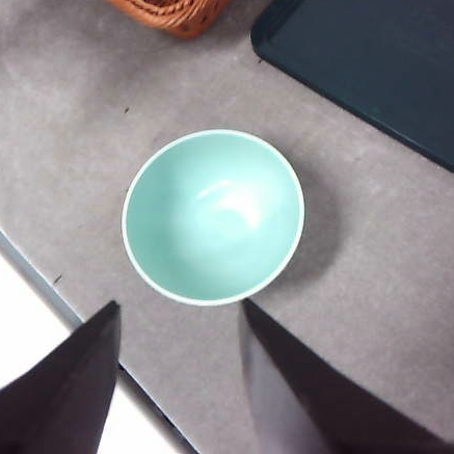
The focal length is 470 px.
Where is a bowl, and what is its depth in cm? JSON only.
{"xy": [213, 216], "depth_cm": 35.7}
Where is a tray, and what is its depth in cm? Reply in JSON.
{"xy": [398, 49], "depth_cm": 35.9}
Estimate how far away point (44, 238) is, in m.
0.394
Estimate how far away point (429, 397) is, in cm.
28.2
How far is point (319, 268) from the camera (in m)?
0.326
